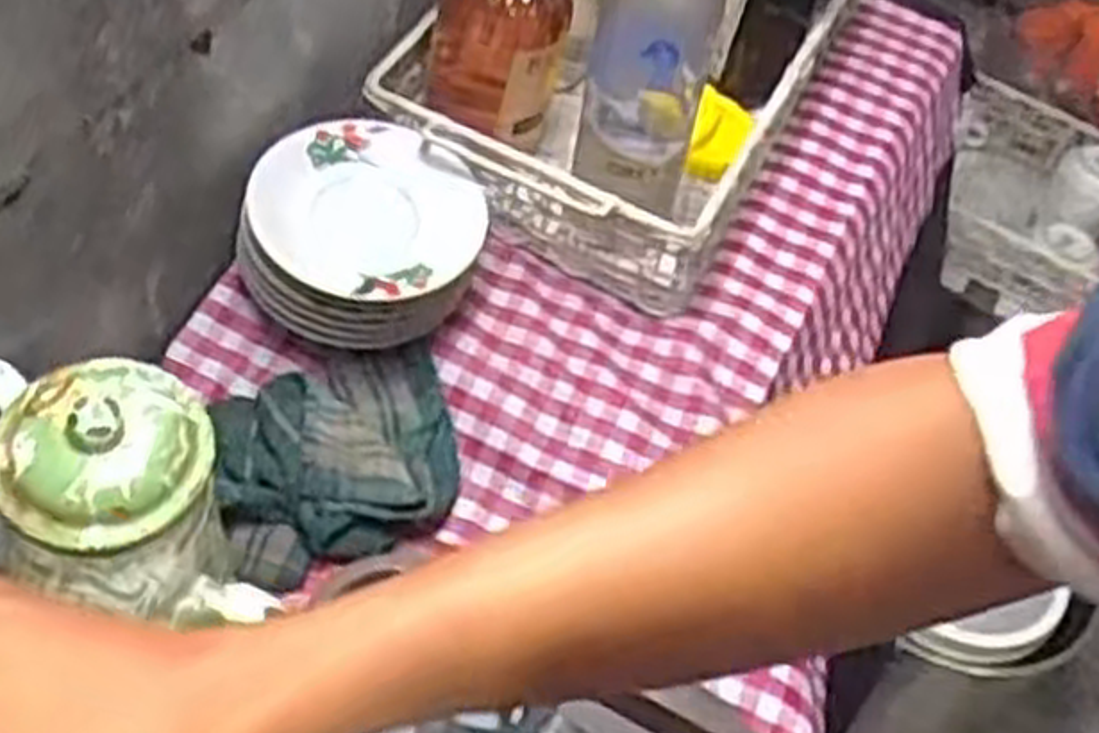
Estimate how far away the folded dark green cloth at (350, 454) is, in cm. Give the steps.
Edge pixels: (218, 504), (454, 428)
Physical size ≈ 14.8 cm
Size in the image = √((454 - 218)² + (504 - 428)²) = 248 px
Focal length ≈ 1340 px
Distance from the camera = focal length · physical size / size in the image = 1340 · 14.8 / 248 = 80.0 cm
